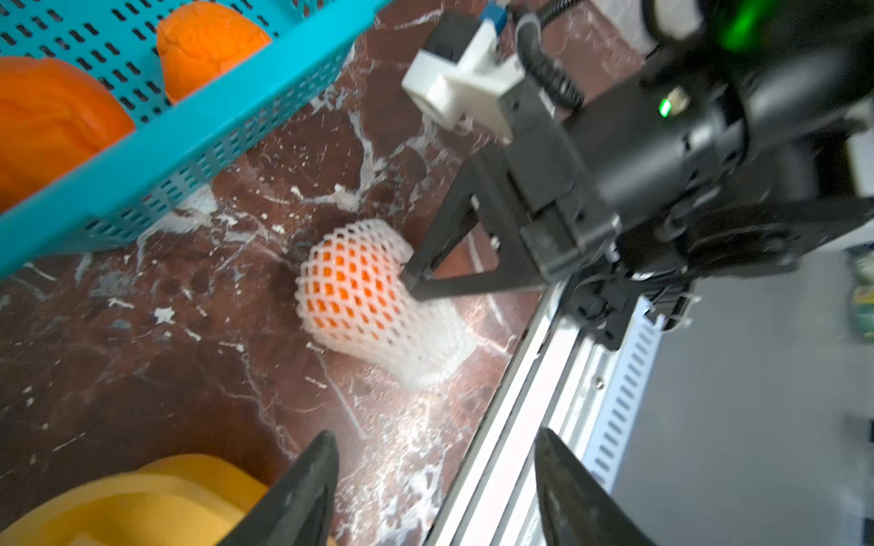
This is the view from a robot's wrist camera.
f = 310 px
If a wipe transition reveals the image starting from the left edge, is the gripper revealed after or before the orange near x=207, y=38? after
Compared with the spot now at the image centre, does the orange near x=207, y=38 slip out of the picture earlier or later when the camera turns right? earlier
